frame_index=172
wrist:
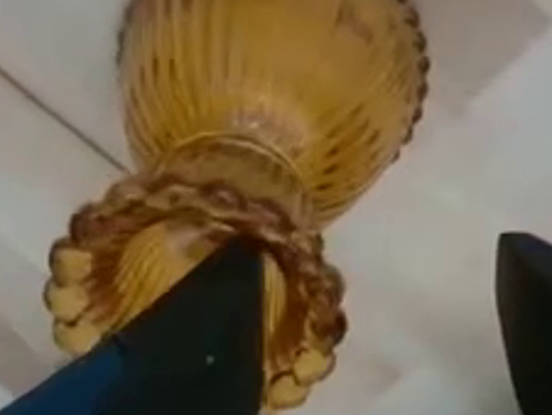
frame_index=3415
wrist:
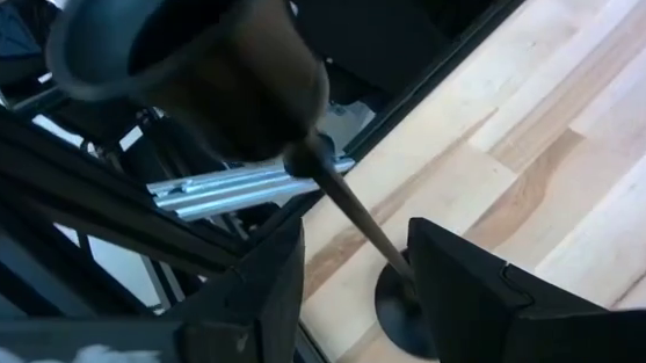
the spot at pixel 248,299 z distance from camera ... 6.3 cm
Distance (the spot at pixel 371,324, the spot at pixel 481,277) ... 21.5 cm
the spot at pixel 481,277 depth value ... 6.9 cm
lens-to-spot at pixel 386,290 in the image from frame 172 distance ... 20.5 cm
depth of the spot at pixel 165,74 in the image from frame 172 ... 14.1 cm
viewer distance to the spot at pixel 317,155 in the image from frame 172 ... 13.8 cm
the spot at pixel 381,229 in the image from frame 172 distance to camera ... 19.6 cm
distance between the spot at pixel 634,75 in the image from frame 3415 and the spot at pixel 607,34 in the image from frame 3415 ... 4.1 cm
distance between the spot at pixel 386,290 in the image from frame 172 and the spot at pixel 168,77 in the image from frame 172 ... 9.1 cm
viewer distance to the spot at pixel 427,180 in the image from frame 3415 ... 28.9 cm
